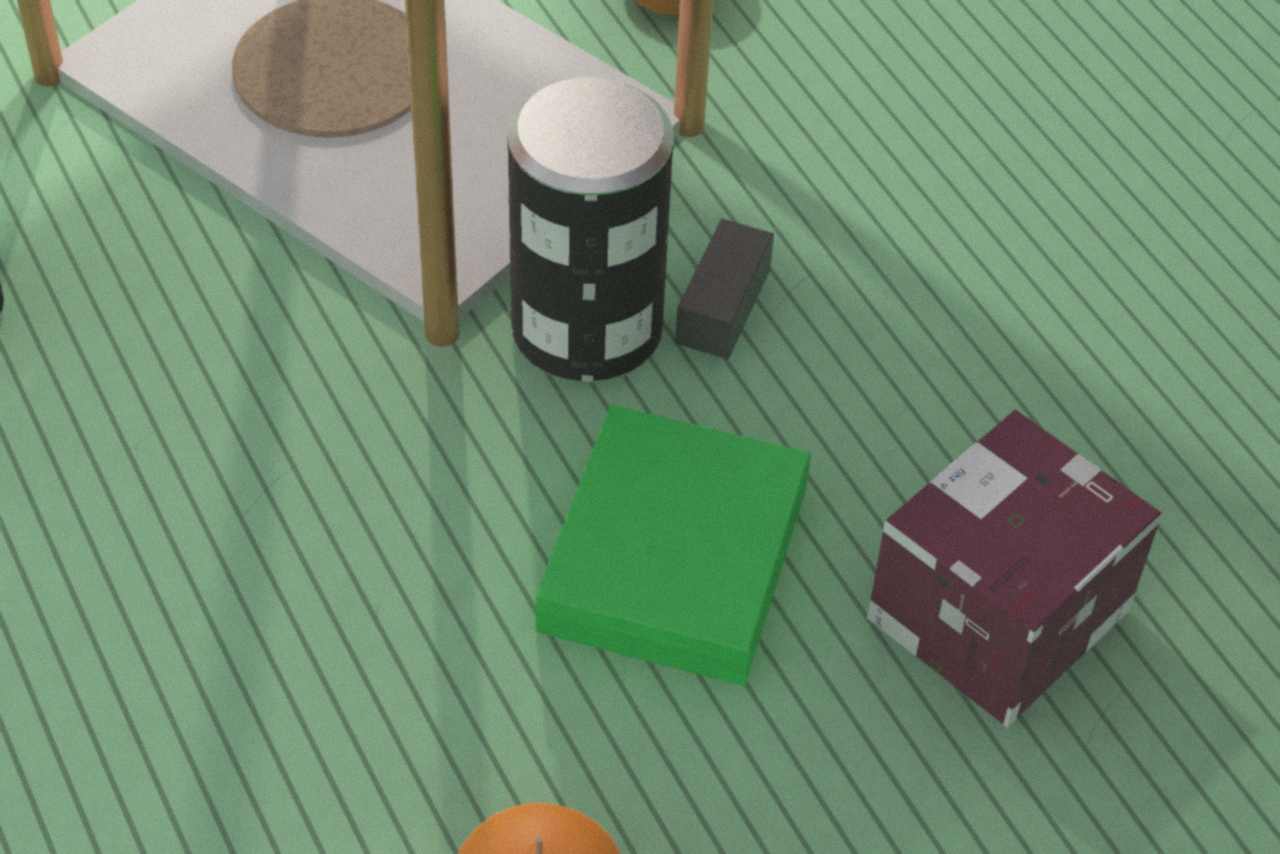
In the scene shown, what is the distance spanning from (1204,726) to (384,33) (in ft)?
1.66

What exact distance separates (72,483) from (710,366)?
273 millimetres

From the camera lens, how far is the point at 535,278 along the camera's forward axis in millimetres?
960

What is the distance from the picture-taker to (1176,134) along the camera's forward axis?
3.652ft

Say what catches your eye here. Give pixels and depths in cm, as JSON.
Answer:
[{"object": "block", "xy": [724, 288], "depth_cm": 100.7}, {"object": "box", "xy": [1011, 565], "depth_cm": 86.8}]

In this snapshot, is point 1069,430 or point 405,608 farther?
point 1069,430

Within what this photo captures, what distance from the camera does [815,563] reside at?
0.95 m

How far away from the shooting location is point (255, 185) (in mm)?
1060

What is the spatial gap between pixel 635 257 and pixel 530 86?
0.627 ft

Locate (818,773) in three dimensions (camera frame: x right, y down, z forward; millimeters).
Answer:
(67, 131, 885)

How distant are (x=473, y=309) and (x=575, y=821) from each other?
0.966 feet

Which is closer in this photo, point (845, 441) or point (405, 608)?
point (405, 608)

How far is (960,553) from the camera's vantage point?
0.87 meters

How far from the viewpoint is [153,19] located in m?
1.13

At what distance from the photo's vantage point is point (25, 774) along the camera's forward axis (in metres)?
0.88

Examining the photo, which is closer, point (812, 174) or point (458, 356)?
point (458, 356)

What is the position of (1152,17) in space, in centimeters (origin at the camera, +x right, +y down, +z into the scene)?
(25.5, -20.4, 116.6)

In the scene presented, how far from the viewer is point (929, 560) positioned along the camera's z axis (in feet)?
2.87
